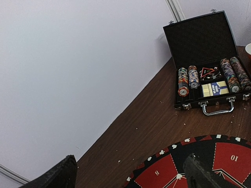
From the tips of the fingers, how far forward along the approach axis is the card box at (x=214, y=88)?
Around 0.30 m.
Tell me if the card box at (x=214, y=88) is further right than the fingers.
Yes.
